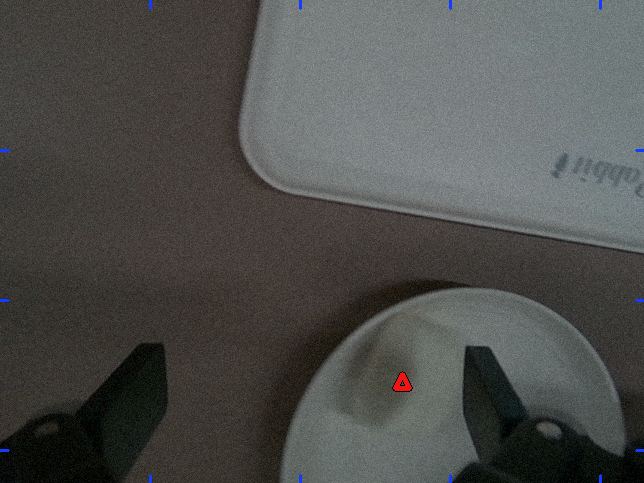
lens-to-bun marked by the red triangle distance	25.4 cm
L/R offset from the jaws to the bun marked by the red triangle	3.9 cm to the right
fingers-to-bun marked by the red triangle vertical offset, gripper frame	4.5 cm down
